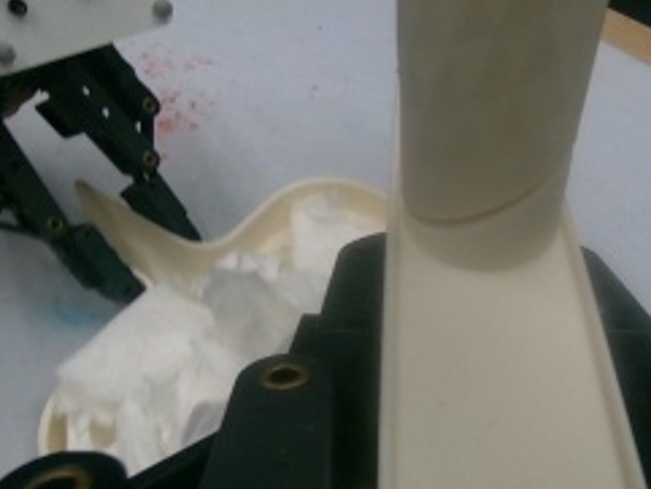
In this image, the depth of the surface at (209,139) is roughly 35.6 centimetres.
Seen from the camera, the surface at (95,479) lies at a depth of 6.2 centimetres.
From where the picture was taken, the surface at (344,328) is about 8.5 centimetres away.
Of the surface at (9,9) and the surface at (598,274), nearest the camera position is the surface at (598,274).
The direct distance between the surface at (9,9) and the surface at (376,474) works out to 16.5 centimetres.
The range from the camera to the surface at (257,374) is 7.4 centimetres.
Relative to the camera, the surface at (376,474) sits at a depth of 7.2 centimetres.
